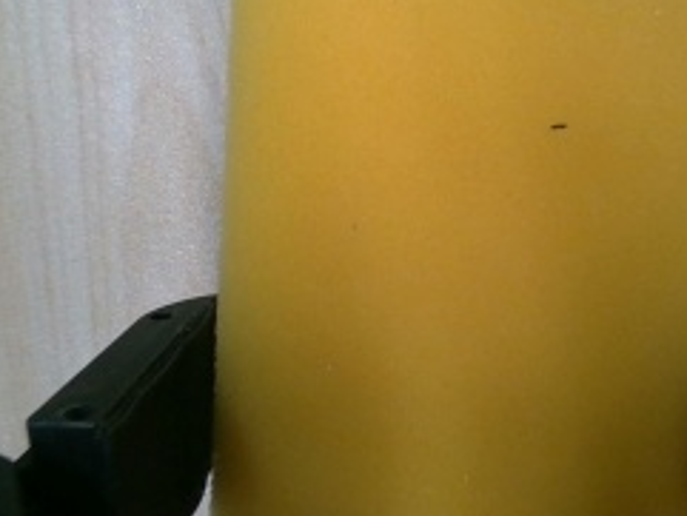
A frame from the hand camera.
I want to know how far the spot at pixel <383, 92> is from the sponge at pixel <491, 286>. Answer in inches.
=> 1.0 inches
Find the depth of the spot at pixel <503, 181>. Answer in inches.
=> 2.7 inches
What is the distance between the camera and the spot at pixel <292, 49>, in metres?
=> 0.074 metres
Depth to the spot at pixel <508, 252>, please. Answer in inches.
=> 2.7 inches
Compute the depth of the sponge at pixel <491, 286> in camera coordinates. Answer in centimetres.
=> 7.0 centimetres
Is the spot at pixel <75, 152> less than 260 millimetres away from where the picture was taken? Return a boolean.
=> True
